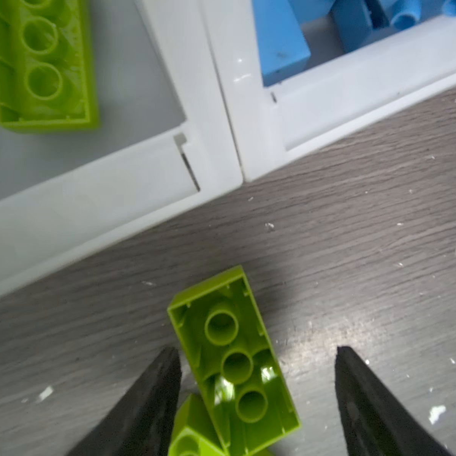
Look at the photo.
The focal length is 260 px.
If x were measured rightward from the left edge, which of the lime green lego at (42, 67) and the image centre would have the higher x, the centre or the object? The centre
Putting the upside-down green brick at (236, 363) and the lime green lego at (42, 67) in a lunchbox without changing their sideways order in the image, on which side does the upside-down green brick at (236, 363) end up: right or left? Right
